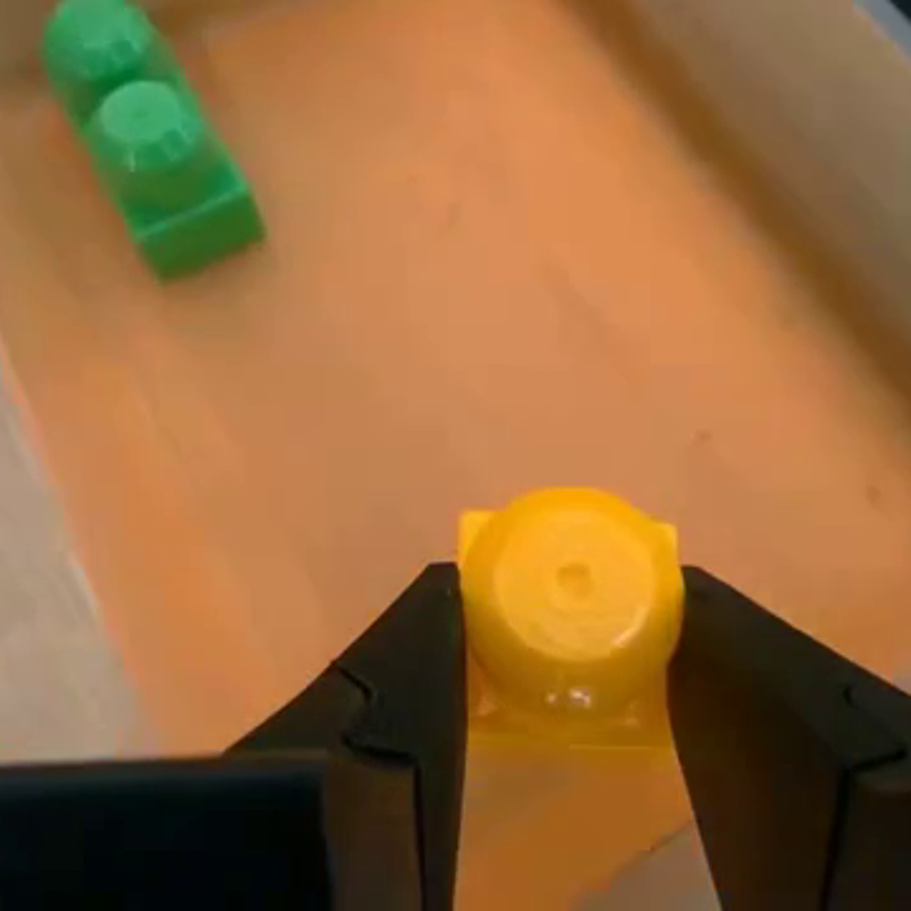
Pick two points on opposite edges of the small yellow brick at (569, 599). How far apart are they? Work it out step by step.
Real span ≈ 3.0 cm
Opposite edges: (560, 748), (576, 488)
Span in the image = √((576 − 560)² + (748 − 488)²) = 260 px
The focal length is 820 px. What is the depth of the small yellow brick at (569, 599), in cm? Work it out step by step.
Depth = focal length × real span / span in the image = 820 × 3.0 / 260 = 9.5 cm
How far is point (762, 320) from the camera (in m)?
0.217
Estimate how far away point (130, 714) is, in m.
0.179
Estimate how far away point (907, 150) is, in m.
0.174
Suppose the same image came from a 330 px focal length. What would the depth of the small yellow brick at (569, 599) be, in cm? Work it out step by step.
Depth = focal length × real span / span in the image = 330 × 3.0 / 260 = 3.8 cm
